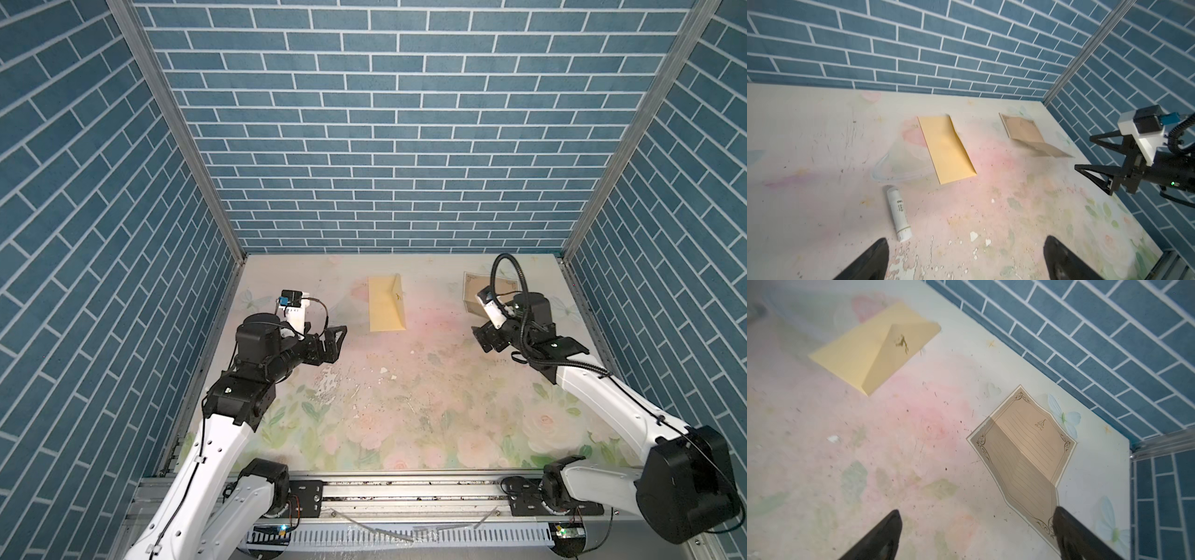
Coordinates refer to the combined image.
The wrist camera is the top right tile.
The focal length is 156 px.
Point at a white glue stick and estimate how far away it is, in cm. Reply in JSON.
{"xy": [898, 213], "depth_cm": 30.0}
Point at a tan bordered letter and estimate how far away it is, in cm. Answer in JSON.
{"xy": [1025, 132], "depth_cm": 63.7}
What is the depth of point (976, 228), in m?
0.358
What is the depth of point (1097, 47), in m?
0.666
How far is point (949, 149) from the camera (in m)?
0.458
